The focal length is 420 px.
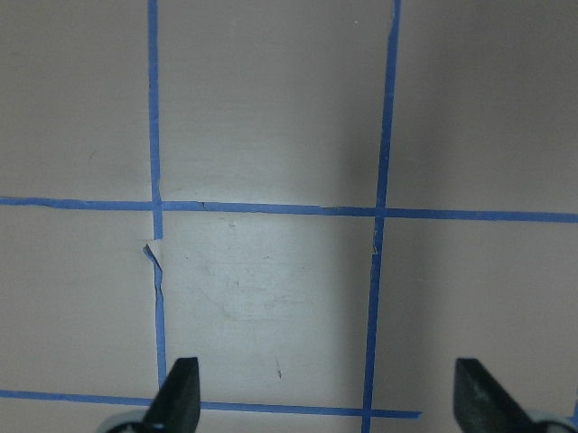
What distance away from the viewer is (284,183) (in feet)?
1.460

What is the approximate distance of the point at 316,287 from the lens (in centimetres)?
46.4

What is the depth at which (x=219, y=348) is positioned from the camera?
48.0cm

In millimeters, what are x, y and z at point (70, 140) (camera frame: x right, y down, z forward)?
(-236, -80, 443)

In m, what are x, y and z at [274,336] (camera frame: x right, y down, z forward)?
(-0.022, 0.137, 0.476)

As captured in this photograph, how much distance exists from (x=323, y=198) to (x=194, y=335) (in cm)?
21.6

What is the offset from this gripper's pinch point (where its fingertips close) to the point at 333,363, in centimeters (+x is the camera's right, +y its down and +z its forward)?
(3.5, 11.1, 32.0)

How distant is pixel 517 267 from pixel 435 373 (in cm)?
15.2

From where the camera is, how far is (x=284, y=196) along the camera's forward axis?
44.8 cm

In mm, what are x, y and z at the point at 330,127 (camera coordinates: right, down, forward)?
(38, -92, 433)

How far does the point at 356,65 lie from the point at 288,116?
0.279 ft

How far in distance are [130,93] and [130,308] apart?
237mm

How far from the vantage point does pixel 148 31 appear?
41.9 cm

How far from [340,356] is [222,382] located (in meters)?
0.140

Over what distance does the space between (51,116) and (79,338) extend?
251 mm

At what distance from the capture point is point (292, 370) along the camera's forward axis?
1.584ft

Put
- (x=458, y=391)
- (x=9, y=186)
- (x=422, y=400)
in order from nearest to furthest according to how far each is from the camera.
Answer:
(x=458, y=391) → (x=9, y=186) → (x=422, y=400)

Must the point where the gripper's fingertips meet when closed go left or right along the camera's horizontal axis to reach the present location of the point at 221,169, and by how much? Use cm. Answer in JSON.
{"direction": "left", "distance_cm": 8.8}

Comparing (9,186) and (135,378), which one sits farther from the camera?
(135,378)

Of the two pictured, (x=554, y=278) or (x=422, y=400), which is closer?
(x=554, y=278)

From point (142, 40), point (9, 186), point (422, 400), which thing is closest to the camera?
point (142, 40)

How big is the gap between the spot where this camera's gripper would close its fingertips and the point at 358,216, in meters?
0.298

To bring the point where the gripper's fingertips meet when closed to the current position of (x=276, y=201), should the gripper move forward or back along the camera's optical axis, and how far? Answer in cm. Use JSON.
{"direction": "forward", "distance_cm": 28.9}

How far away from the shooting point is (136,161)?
0.445 metres

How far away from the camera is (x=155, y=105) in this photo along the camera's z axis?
1.419 feet

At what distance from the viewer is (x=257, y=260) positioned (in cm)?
46.1
